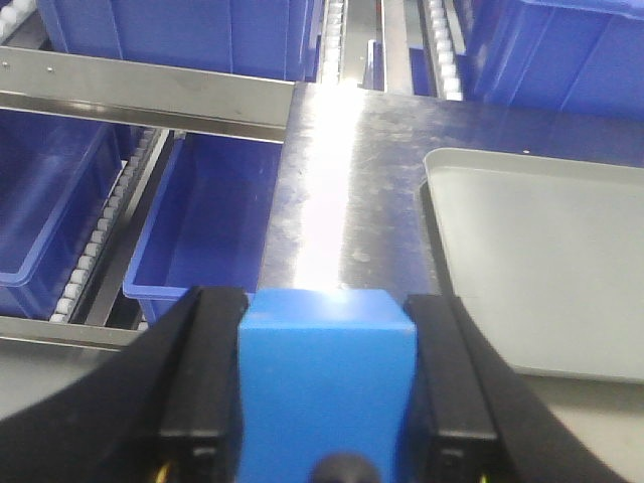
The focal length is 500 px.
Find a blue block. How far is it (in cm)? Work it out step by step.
Location: (327, 357)
Endpoints: (241, 385), (410, 387)
Apparent span = sqrt((410 - 241)^2 + (387 - 385)^2) = 169 px
Real span: about 3.2 cm
Distance = focal length * real span / apparent span = 500 * 3.2 / 169 = 9.5 cm
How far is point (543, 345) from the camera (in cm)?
34.0
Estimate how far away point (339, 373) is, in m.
0.09
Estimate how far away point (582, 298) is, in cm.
37.6
